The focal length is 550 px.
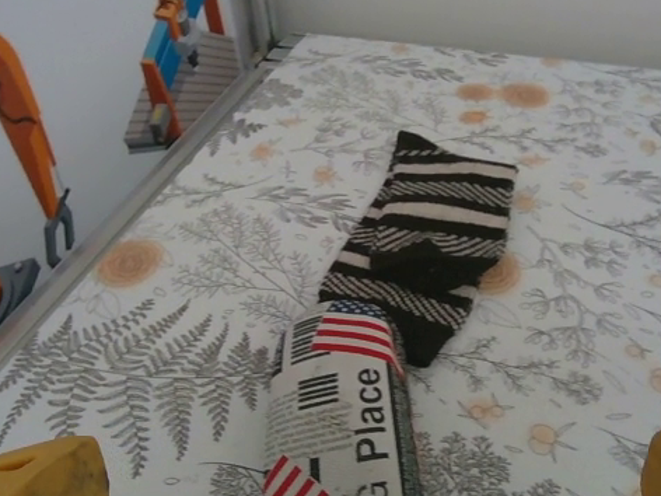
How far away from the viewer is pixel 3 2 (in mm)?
349

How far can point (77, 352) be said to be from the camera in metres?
0.302

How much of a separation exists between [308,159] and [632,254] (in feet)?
0.745

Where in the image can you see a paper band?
[342,467]

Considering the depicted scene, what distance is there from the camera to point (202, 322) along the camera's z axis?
0.309 m

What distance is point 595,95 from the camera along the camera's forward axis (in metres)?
0.440

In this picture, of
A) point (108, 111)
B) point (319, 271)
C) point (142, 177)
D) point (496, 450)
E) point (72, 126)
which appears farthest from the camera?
point (142, 177)

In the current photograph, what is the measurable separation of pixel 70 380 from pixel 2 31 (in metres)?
0.222

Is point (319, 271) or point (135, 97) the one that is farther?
point (135, 97)

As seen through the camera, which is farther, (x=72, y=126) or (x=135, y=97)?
(x=135, y=97)

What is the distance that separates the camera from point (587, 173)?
0.372m

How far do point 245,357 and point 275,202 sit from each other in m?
0.125

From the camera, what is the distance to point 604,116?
418mm

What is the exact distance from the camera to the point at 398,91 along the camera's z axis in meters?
0.469

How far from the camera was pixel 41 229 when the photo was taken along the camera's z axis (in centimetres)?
40.8

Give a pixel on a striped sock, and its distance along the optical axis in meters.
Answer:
(432, 237), 0.324 meters

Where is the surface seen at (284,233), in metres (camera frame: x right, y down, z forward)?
(-0.029, -0.009, 0.355)

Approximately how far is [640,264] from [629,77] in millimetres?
228

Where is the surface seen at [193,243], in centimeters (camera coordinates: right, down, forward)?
(-8.6, -0.3, 35.6)
